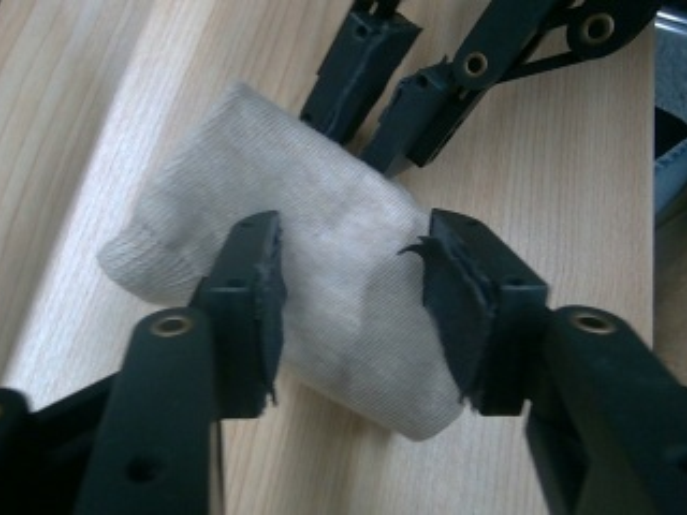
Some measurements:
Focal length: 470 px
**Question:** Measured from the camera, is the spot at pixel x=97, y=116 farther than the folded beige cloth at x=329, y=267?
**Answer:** yes

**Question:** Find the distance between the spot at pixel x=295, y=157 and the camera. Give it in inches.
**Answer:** 4.2 in

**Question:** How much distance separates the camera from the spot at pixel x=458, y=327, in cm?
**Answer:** 8.5 cm

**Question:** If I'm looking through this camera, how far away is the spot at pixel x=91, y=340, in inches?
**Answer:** 4.7 in

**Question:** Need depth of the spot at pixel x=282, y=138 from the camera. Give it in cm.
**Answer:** 10.7 cm

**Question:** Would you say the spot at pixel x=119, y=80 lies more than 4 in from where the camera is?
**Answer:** yes

